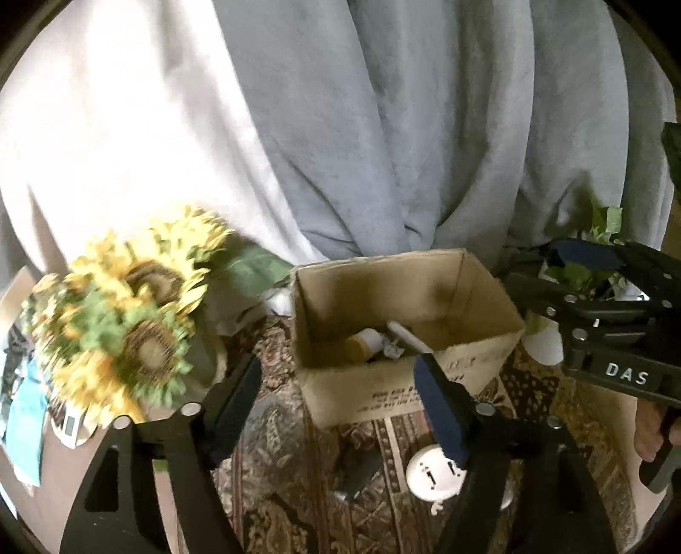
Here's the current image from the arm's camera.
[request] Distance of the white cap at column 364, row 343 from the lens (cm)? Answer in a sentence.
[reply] The camera sees the white cap at column 364, row 343 at a depth of 34.0 cm.
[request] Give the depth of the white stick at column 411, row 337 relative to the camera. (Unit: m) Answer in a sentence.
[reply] The distance between the lens and the white stick at column 411, row 337 is 0.346 m.
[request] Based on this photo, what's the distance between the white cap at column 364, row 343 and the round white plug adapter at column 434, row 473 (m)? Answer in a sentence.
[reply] The distance from the white cap at column 364, row 343 to the round white plug adapter at column 434, row 473 is 0.190 m.
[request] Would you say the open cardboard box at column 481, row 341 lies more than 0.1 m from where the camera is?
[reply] yes
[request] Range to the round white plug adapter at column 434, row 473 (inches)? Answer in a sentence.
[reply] The round white plug adapter at column 434, row 473 has a depth from the camera of 8.5 in.
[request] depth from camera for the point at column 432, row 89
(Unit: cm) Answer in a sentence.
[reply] The point at column 432, row 89 appears at a camera distance of 20.0 cm.
